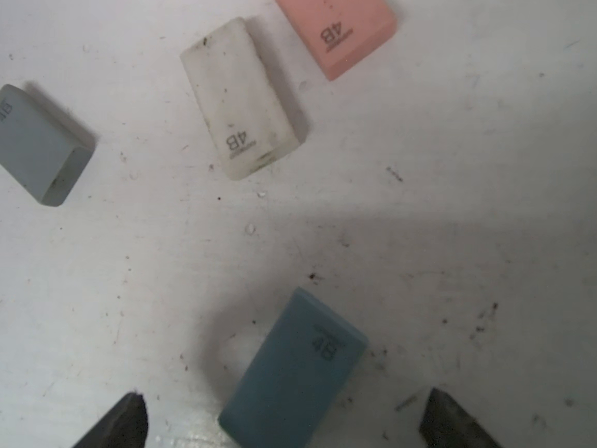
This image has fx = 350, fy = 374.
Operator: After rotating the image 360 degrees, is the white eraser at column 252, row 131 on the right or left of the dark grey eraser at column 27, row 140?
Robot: right
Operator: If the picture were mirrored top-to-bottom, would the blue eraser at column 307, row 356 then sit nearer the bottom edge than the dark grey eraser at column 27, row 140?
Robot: no
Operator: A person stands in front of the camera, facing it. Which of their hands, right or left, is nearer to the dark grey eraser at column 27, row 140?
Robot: right
